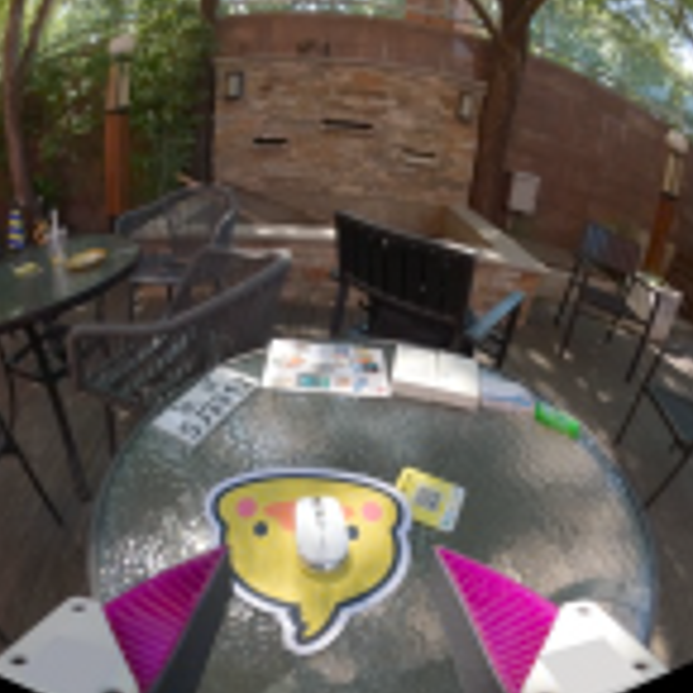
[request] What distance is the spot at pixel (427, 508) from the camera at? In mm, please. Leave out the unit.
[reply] 488
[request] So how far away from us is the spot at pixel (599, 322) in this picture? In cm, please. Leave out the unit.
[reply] 311.0
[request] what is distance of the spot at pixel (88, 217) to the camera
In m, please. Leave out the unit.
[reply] 3.491
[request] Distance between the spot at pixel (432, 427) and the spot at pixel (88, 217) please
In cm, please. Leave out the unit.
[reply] 421.3
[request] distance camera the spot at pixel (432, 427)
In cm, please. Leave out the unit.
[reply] 62.7
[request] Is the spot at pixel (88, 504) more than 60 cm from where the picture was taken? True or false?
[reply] true
